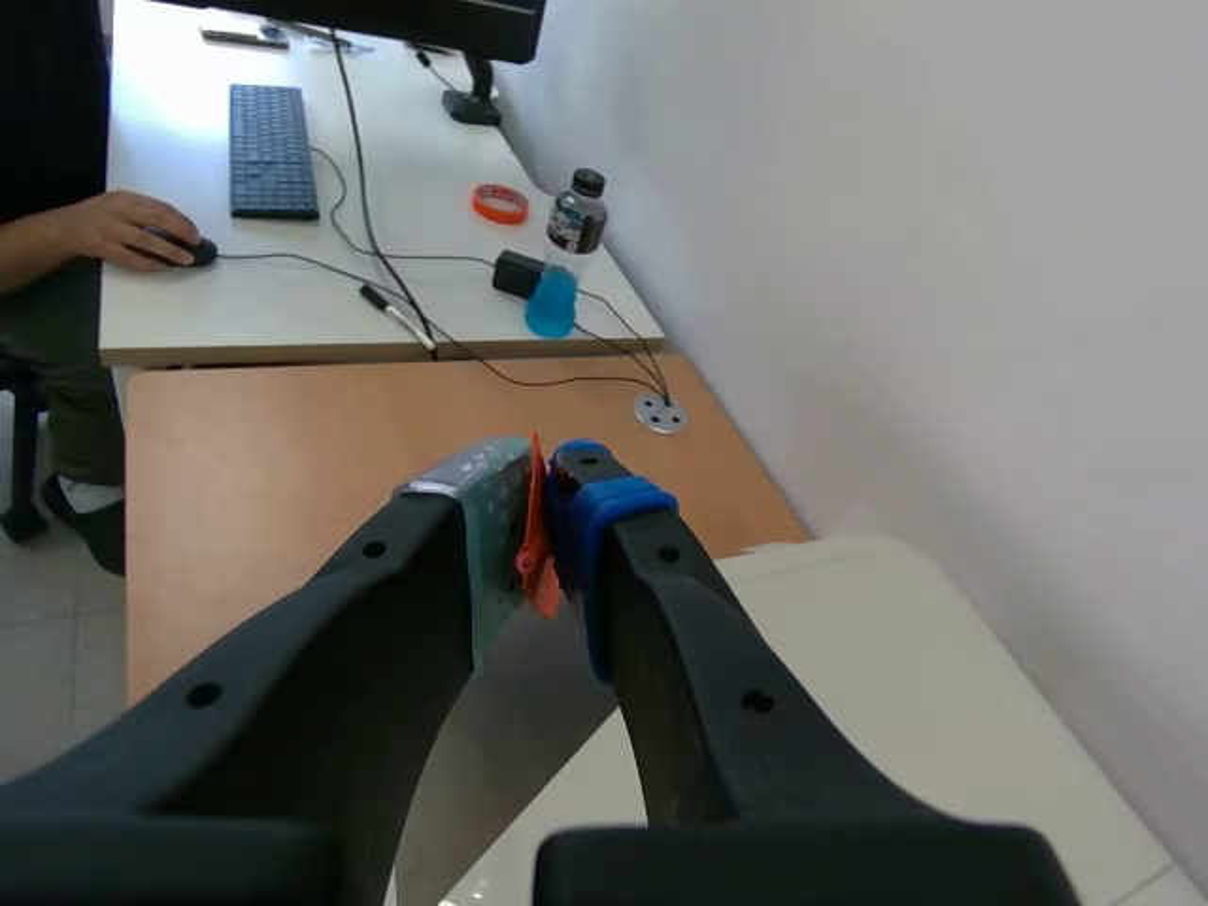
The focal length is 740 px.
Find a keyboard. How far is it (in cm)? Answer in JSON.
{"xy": [276, 151], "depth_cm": 108.8}
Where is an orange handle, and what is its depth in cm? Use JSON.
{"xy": [536, 533], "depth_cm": 12.5}
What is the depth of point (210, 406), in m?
0.752
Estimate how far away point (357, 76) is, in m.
1.376
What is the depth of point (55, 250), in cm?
83.7
